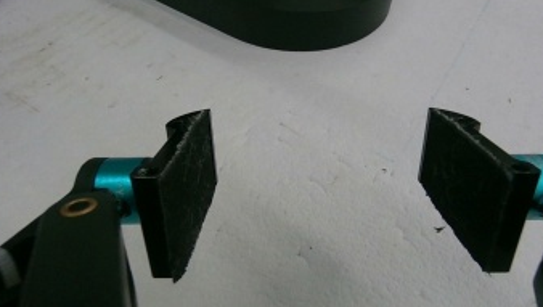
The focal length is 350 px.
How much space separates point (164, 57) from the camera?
231 millimetres

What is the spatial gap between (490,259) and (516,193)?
1.8cm

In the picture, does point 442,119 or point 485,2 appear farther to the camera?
point 485,2

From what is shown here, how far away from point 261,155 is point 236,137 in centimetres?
1.8

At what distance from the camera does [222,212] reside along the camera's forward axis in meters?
0.16

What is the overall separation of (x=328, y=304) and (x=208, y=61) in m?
0.16

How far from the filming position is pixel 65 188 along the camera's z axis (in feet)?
0.57

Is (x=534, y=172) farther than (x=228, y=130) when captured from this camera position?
No

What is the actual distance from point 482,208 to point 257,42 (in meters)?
0.19

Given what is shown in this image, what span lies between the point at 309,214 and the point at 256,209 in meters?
0.03

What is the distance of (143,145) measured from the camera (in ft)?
0.62

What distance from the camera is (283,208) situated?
0.16 m

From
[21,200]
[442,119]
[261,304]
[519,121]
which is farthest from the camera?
[519,121]

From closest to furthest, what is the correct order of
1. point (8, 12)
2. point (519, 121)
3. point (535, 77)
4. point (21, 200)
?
point (21, 200) < point (519, 121) < point (535, 77) < point (8, 12)

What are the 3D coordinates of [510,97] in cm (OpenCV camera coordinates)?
(14.8, -3.5, 20.7)

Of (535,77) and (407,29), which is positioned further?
(407,29)

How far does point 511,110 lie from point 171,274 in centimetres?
21.2

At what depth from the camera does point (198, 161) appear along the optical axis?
0.325 feet

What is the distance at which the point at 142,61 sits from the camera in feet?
0.75

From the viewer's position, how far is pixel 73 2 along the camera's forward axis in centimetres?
27.1

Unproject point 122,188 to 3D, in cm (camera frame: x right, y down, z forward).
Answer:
(-3.4, 0.8, 8.2)

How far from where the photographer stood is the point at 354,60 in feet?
0.75

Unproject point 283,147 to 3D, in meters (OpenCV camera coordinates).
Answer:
(0.007, -0.003, 0.186)
